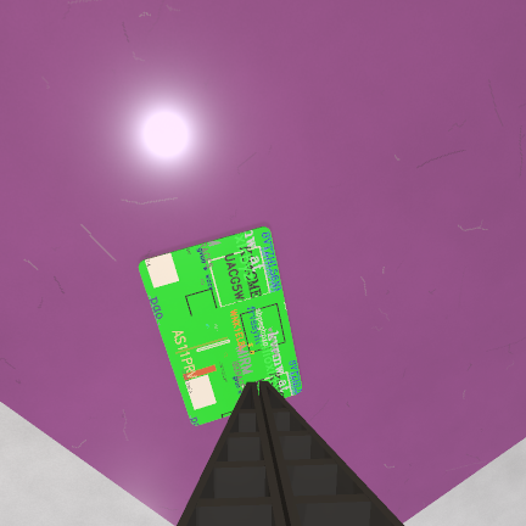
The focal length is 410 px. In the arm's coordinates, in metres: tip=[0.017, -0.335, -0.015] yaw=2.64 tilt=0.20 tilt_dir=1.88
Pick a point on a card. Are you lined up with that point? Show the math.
Card: at (223, 320)
Spot straight below the gripper: (223, 295)
Gap right in the picture ≈ 0.001 m
Gap up in the picture ≈ -0.012 m
Picture right, in the arm's axes = (cos(yaw), sin(yaw)) = (cos(2.64), sin(2.64)) = (-0.877, 0.481)
Picture up, in the arm's axes = (-sin(yaw), cos(yaw)) = (-0.481, -0.877)
Move = gap right * picture right + gap up * picture up = 0.001 * (-0.877, 0.481) + (-0.012) * (-0.481, -0.877) = (0.005, 0.011) m
Target = tip + move = (0.017, -0.335) + (0.005, 0.011) = (0.022, -0.324) m
Distance to move = sqrt(0.005^2 + 0.011^2) = 0.012 m
Lined up (within 0.02 m)? 0.012 < 0.02, so yes
